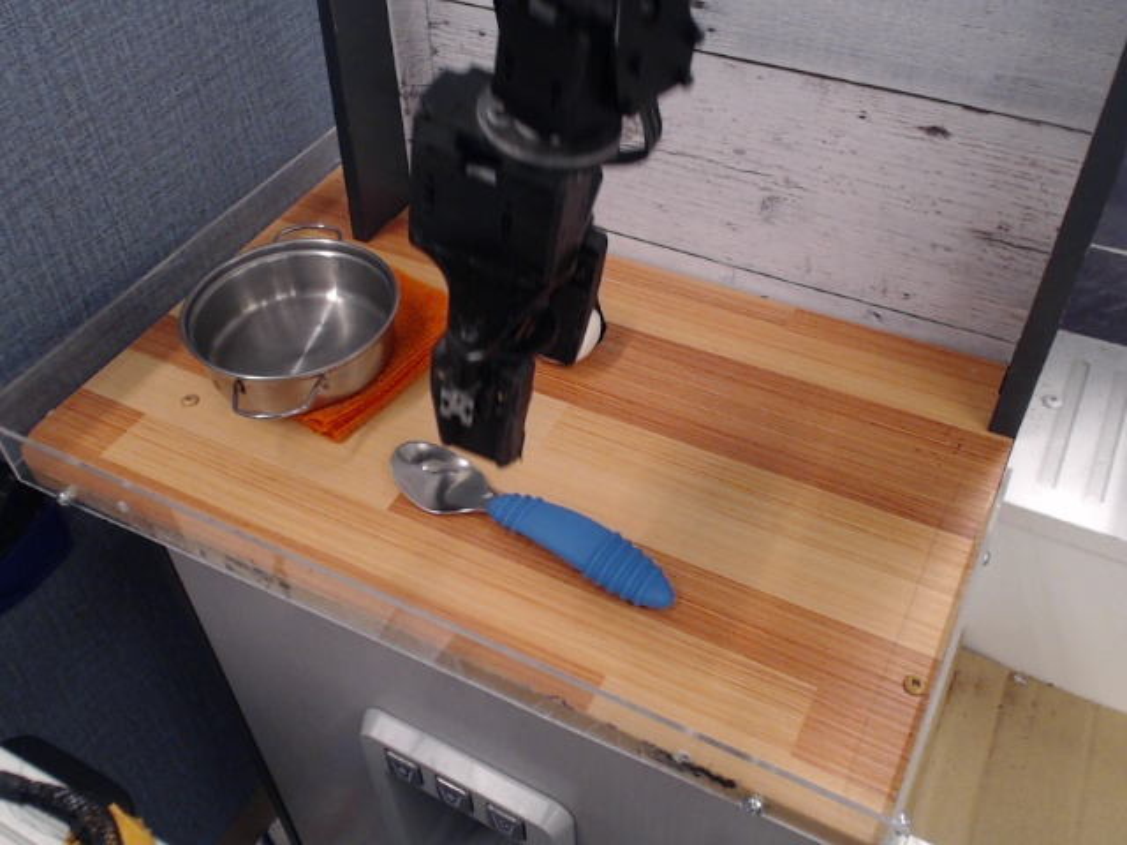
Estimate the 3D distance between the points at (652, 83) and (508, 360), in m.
0.09
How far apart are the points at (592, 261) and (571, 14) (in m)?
0.10
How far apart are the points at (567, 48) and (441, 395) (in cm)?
10.9
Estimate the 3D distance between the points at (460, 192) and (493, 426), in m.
0.07
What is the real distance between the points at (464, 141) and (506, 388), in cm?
6.9
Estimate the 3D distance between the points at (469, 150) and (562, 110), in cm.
3.2
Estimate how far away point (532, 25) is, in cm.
26.4
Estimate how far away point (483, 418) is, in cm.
33.4
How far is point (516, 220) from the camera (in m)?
0.30
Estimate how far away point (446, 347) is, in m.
0.31
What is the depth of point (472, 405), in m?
0.30
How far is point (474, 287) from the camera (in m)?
0.31
